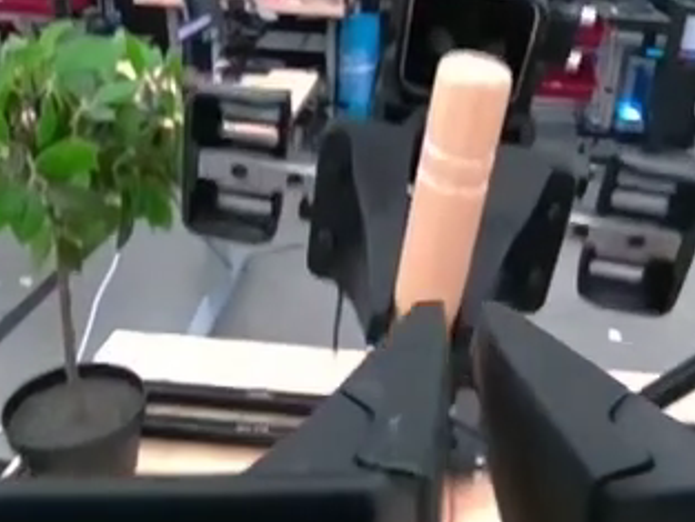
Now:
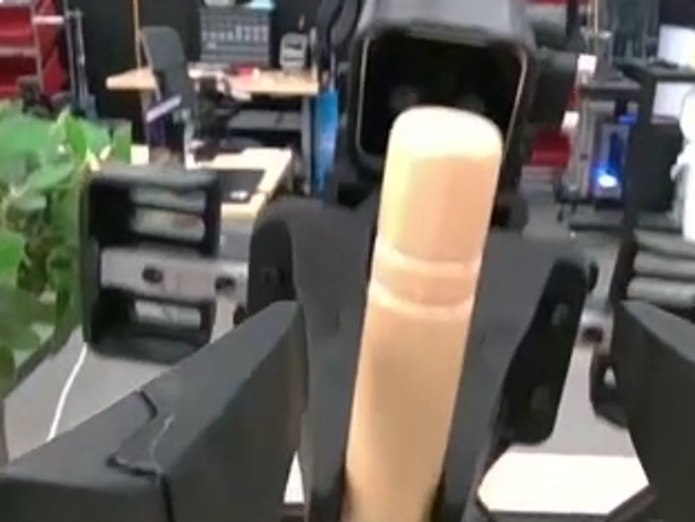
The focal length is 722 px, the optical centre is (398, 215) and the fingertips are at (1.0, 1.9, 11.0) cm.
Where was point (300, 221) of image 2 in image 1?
[358, 131]
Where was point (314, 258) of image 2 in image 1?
[368, 160]
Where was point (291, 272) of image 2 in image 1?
[351, 170]
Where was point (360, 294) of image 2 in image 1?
[406, 184]
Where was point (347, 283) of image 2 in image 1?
[394, 178]
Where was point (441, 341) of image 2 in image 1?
[464, 212]
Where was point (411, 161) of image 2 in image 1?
[450, 86]
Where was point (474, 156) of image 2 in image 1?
[491, 85]
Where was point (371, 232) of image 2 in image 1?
[417, 139]
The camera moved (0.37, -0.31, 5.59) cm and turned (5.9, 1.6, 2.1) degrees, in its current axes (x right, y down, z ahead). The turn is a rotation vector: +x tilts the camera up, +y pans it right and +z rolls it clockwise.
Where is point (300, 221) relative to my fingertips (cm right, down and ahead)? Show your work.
Same point in image 1: (358, 131)
Lens distortion: small
Without the rotation = (358, 131) rotated by (-5.9, -1.6, -2.1) degrees = (336, 208)
Shift in x = 336 − 300 = 36 px
Pixels from centre = 336 − 398 = -62 px
Depth = (focal length × move right − pixels from centre × move ahead) ÷ shift = (722 × 0.37 − (-62) × 5.59) ÷ 36 = (267.14 − (-346.58)) ÷ 36 = 613.72 ÷ 36 = 17.0 cm
Right of the camera = (x − centre x) × depth ÷ focal length = (300 − 398) × 17.0 ÷ 722 = -2.3 cm
Down from the camera = (y − centre y) × depth ÷ focal length = (221 − 215) × 17.0 ÷ 722 = 0.1 cm
Offset = (right, down, depth) − fingertips = (-2.3, 0.1, 17.0) − (1.0, 1.9, 11.0) = (-3.3, -1.8, 6.0) cm
If I closed now, would that point be between the fingertips? no
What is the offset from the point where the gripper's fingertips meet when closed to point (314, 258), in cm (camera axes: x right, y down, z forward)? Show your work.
Same point in image 1: (368, 160)
Lens distortion: small
Without the rotation = (368, 160) rotated by (-5.9, -1.6, -2.1) degrees = (347, 236)
Shift in x = 347 − 314 = 33 px
Pixels from centre = 347 − 398 = -51 px
Depth = (focal length × move right − pixels from centre × move ahead) ÷ shift = (722 × 0.37 − (-51) × 5.59) ÷ 33 = (267.14 − (-285.09)) ÷ 33 = 552.23 ÷ 33 = 16.7 cm
Right of the camera = (x − centre x) × depth ÷ focal length = (314 − 398) × 16.7 ÷ 722 = -1.9 cm
Down from the camera = (y − centre y) × depth ÷ focal length = (258 − 215) × 16.7 ÷ 722 = 1.0 cm
Offset = (right, down, depth) − fingertips = (-1.9, 1.0, 16.7) − (1.0, 1.9, 11.0) = (-2.9, -0.9, 5.7) cm
If I closed now, would that point be between the fingertips? no
